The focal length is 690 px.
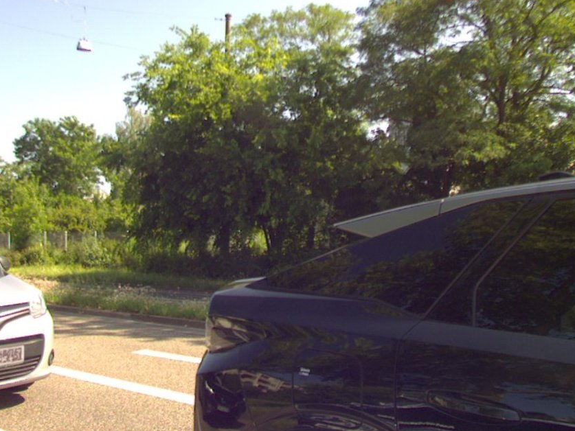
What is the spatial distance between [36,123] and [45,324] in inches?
2385

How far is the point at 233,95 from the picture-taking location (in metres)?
22.1

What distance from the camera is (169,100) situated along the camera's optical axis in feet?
77.1

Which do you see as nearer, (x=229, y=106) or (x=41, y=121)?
(x=229, y=106)

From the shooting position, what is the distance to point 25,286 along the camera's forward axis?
6.05 m

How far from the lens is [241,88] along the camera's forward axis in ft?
70.4

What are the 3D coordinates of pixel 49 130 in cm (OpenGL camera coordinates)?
(-2128, 741, -5952)

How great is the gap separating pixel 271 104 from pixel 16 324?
53.6 feet

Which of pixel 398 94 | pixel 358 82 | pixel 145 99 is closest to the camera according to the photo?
pixel 398 94

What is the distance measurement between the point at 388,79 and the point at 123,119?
56886 millimetres

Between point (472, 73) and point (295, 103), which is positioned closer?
point (472, 73)

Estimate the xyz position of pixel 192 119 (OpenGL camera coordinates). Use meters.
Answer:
(-2.95, 2.90, -21.03)

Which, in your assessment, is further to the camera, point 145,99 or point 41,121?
point 41,121

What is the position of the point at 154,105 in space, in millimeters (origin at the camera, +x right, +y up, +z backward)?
(-5081, 4068, -25708)

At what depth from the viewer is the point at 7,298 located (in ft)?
18.4

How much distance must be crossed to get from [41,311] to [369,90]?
674 inches

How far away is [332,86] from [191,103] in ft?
16.5

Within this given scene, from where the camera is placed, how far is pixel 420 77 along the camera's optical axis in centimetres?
1856

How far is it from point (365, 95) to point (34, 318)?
1682 cm

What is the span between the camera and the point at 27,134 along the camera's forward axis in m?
59.9

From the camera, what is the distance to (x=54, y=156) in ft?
193

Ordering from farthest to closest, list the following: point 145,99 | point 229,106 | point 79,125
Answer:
point 79,125, point 145,99, point 229,106

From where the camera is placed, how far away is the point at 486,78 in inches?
849
